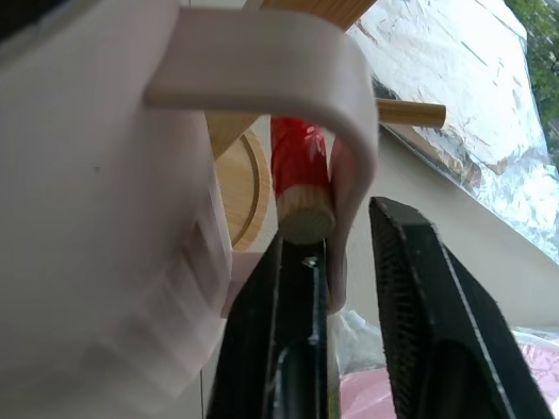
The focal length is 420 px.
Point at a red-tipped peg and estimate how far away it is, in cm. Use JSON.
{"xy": [298, 168], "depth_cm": 7.6}
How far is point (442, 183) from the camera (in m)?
0.36
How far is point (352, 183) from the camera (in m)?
0.07
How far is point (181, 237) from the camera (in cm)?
7.9
